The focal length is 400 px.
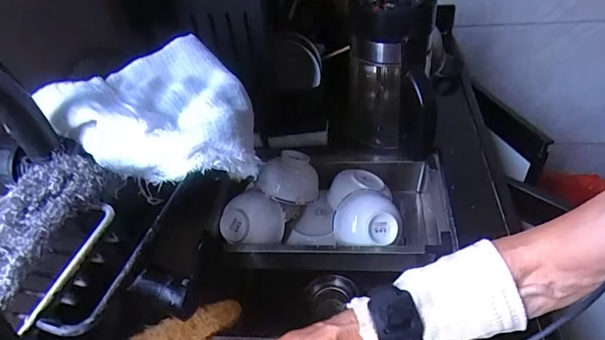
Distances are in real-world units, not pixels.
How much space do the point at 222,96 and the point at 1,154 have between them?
0.184 m

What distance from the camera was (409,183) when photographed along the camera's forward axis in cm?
72.9

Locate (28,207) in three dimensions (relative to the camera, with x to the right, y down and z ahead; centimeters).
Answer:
(-19.6, 2.7, 29.7)

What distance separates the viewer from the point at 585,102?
3.830 ft

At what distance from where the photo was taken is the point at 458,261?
1.104ft

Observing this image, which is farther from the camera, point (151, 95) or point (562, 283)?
point (151, 95)

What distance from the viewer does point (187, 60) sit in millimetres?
408

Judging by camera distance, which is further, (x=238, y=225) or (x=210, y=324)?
(x=238, y=225)

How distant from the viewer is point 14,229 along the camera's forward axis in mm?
290

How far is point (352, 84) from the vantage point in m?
0.821

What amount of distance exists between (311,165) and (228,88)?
1.064 ft

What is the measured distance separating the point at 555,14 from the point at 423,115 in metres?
0.665

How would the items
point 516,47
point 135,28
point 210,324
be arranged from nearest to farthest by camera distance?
point 210,324, point 135,28, point 516,47

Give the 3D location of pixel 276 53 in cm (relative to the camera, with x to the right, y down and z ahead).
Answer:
(-4.2, -19.0, 65.2)

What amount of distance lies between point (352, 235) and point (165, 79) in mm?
357

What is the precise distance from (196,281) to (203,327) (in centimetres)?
14.8

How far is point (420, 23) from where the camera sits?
652mm

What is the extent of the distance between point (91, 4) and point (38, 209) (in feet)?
1.262

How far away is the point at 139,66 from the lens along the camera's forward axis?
394 mm

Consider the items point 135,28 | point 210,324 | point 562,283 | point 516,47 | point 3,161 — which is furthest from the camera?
point 516,47

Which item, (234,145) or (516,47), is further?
(516,47)

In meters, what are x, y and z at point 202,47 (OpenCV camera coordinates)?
(-0.102, -0.127, 0.419)

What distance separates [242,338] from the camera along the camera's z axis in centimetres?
50.2
